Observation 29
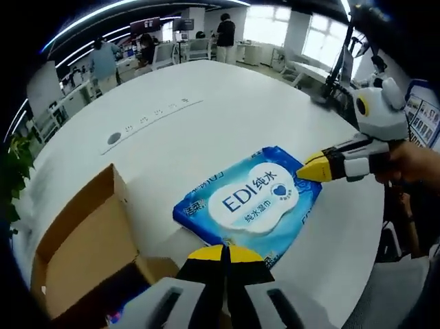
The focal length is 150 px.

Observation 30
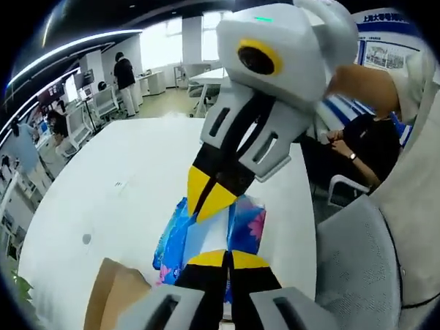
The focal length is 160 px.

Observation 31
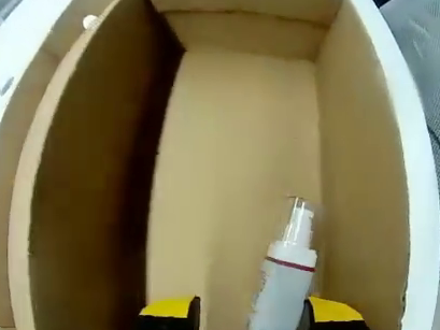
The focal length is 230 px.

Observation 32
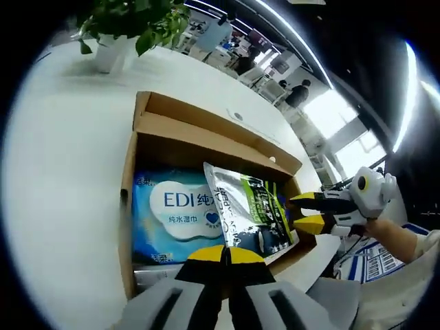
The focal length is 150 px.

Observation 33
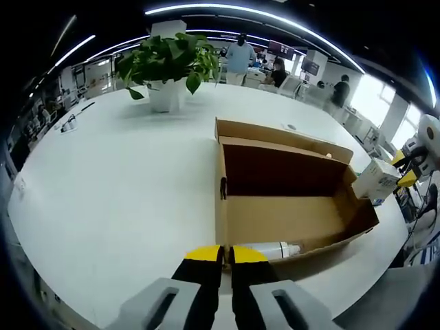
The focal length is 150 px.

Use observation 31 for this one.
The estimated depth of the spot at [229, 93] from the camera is 182 mm.
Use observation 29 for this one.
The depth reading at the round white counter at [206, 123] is 288 mm.
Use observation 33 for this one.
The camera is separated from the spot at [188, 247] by 185 mm.
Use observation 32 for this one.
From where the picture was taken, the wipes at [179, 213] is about 156 mm away.
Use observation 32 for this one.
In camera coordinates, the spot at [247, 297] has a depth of 46 mm.
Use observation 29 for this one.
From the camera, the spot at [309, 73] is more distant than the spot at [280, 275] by 1091 mm.
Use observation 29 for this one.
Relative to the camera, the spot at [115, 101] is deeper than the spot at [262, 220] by 236 mm.
